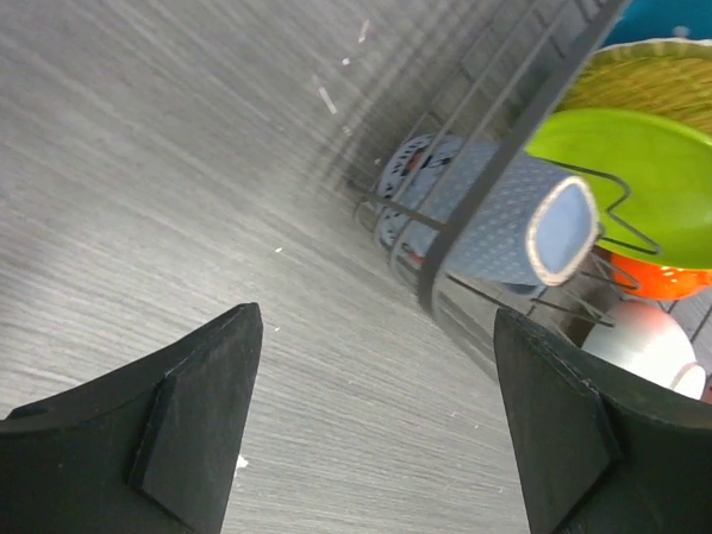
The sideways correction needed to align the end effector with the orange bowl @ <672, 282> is 0.223 m right.
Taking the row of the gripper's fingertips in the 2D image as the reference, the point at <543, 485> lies below it.
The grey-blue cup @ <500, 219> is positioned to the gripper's right.
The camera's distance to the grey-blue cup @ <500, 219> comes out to 0.206 m.
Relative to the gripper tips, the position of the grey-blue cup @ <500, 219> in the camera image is higher.
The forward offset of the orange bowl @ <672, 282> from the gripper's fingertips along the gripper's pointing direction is 0.149 m.
